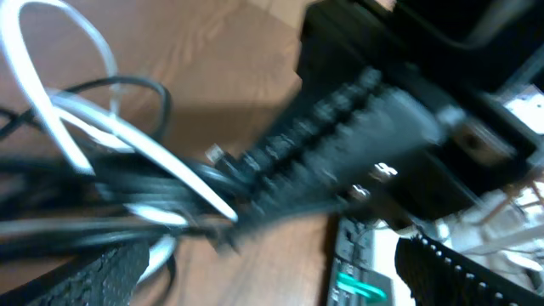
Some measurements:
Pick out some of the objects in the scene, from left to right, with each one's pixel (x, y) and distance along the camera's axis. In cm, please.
- black cable: [16, 121]; 37.9 cm
- black cable: [171, 265]; 35.4 cm

